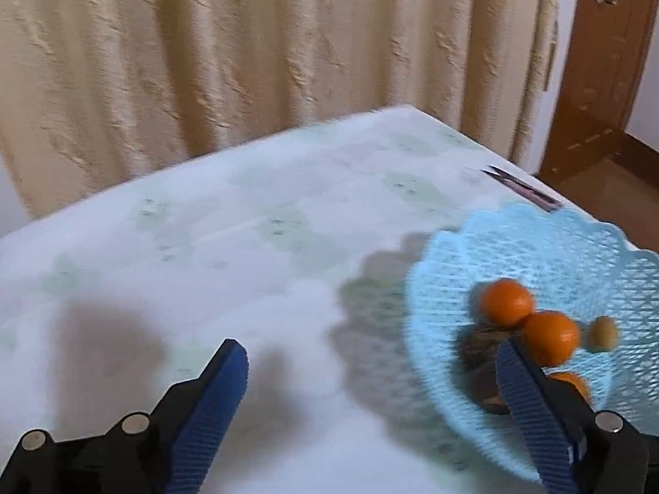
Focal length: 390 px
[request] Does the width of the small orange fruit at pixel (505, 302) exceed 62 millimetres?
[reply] No
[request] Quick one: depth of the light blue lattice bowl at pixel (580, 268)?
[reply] 282 millimetres
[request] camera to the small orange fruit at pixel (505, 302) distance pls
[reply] 244 millimetres
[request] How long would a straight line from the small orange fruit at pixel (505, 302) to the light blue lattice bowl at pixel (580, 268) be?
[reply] 89 millimetres
